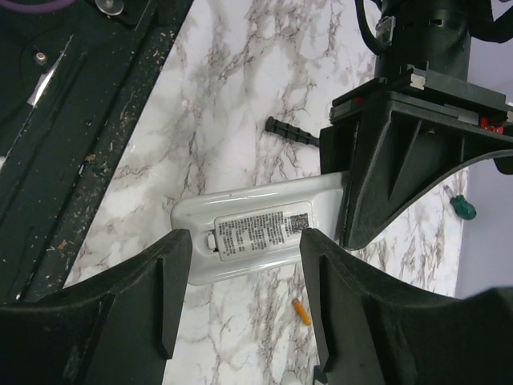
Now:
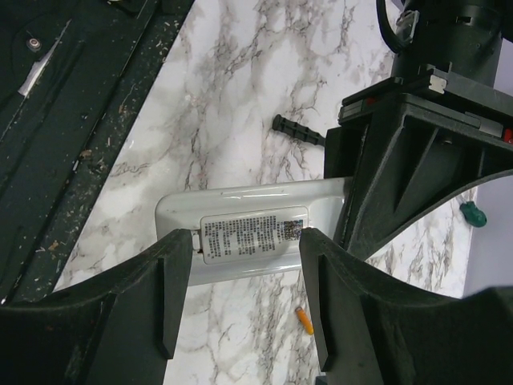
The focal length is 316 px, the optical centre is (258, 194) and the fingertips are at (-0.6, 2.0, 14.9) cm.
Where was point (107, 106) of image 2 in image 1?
[108, 113]
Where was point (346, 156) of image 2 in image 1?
[340, 151]
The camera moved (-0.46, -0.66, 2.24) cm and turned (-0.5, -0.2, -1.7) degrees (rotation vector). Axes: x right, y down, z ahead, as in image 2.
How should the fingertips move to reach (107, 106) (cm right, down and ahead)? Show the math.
Same point in image 1: (108, 113)
Lens distortion: small
Corrected for the turn = (108, 113) rotated by (0.5, 0.2, 1.7) degrees = (112, 106)
Disparity in x = 112 - 107 = 5 px, too small to triangulate
Estimated depth: about 33.6 cm
Right of the camera: about -16.3 cm
Down from the camera: about -9.4 cm
From the fingertips = (right, down, depth) - fingertips = (-16.3, -9.4, 33.6) - (-0.6, 2.0, 14.9) = (-15.7, -11.4, 18.7) cm
Between the fingers? no
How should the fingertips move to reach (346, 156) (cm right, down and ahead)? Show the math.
Same point in image 1: (340, 151)
Lens distortion: small
Corrected for the turn = (340, 151) rotated by (0.5, 0.2, 1.7) degrees = (343, 151)
Disparity in y = 151 - 156 = -5 px, too small to triangulate
Estimated depth: about 19.5 cm
Right of the camera = (x - centre x) * depth / focal length = (346 - 258) * 19.5 / 316 = 5.4 cm
Down from the camera = (y - centre y) * depth / focal length = (156 - 194) * 19.5 / 316 = -2.3 cm
From the fingertips = (right, down, depth) - fingertips = (5.4, -2.3, 19.5) - (-0.6, 2.0, 14.9) = (6.0, -4.3, 4.6) cm
Between the fingers? no
